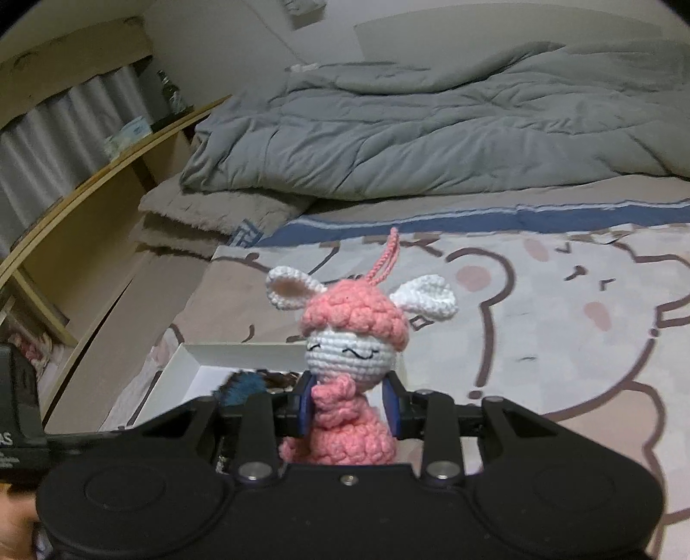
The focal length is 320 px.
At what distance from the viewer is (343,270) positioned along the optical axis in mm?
474

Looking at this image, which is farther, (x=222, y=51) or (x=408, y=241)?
(x=222, y=51)

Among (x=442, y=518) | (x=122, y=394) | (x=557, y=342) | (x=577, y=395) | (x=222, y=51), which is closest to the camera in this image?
(x=442, y=518)

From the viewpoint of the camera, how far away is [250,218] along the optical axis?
640 millimetres

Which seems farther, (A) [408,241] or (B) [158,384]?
(A) [408,241]

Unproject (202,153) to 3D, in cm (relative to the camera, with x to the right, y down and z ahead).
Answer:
(-31.8, -31.0, 57.6)

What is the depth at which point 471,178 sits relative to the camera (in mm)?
554

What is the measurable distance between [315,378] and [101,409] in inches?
21.89

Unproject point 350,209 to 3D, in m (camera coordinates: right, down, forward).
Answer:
(-0.004, -0.189, 0.659)

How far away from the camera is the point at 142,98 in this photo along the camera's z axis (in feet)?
3.049

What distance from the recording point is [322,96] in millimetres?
715

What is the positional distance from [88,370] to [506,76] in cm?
123.8

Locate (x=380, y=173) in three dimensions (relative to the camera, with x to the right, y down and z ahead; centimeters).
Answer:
(5.5, -24.7, 59.5)

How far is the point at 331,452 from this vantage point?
0.366 feet

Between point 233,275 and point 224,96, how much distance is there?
3.093 ft

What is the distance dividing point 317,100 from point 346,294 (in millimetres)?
771

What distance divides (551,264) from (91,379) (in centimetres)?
84.1

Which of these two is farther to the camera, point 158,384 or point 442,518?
point 158,384

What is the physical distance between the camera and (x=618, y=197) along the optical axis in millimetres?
408

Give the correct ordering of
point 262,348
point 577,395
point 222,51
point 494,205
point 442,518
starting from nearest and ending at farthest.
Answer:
point 442,518
point 577,395
point 262,348
point 494,205
point 222,51

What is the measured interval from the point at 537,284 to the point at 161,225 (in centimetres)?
83.8

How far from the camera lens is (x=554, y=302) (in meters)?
0.319

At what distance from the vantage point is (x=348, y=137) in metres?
0.610
